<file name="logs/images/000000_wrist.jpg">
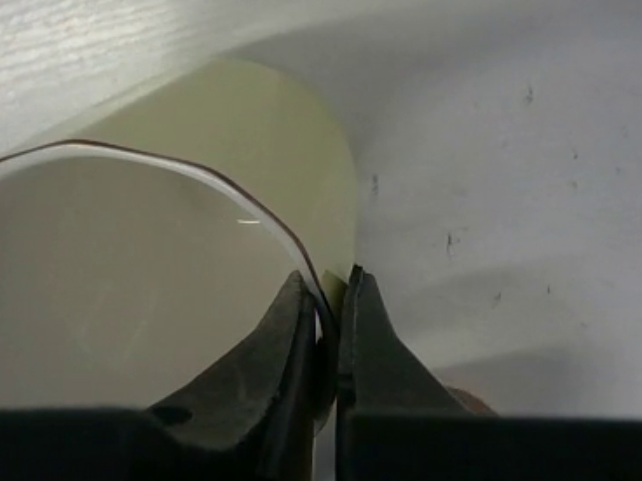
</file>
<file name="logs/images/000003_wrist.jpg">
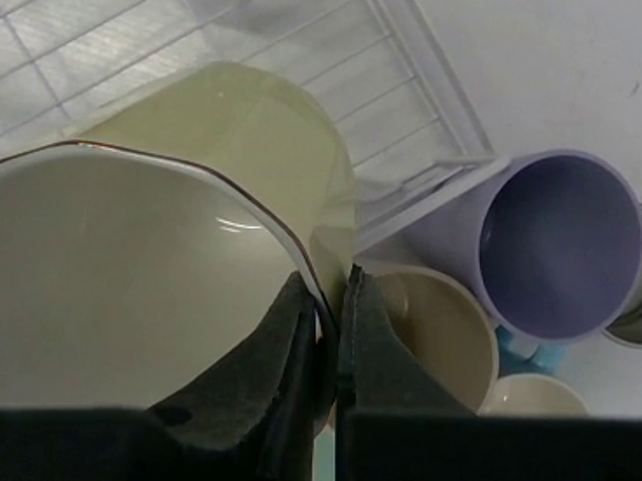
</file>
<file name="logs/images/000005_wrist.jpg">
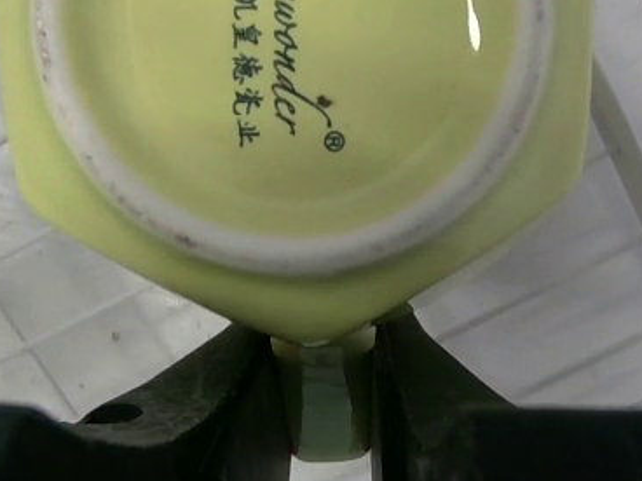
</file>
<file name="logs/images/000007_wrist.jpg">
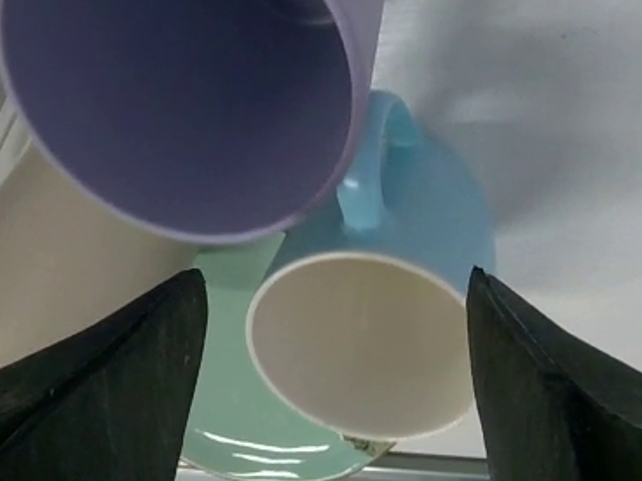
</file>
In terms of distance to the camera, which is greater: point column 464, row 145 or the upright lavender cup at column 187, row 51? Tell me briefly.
point column 464, row 145

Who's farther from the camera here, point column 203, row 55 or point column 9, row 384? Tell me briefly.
Point column 203, row 55 is further away.

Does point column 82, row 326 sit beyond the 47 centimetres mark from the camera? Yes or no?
No

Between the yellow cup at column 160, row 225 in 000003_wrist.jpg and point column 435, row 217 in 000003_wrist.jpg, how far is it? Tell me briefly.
Close to 18.7 centimetres.

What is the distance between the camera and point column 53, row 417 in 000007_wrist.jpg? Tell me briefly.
That's 8.0 centimetres.

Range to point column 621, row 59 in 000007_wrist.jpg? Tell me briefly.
Maybe 24.9 centimetres.

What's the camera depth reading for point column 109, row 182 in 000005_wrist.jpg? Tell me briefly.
8.5 centimetres or so.

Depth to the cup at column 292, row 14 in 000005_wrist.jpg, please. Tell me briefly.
I'd estimate 8.5 centimetres.

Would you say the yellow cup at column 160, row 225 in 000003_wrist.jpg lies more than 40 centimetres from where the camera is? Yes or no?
No

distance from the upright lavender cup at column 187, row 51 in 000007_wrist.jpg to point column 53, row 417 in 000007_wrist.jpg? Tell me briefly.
The distance is about 15.4 centimetres.

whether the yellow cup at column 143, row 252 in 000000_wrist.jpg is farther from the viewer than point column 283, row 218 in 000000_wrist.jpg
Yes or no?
Yes

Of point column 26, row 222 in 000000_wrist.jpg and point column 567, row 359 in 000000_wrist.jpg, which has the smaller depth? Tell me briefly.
It looks like point column 26, row 222 in 000000_wrist.jpg is nearer.

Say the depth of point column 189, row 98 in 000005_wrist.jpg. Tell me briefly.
That's 8.7 centimetres.

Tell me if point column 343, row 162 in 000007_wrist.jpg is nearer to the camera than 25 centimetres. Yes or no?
Yes

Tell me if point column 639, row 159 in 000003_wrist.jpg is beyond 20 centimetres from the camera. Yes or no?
Yes

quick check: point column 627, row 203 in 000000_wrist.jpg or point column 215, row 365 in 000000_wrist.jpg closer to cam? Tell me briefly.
It's point column 215, row 365 in 000000_wrist.jpg.

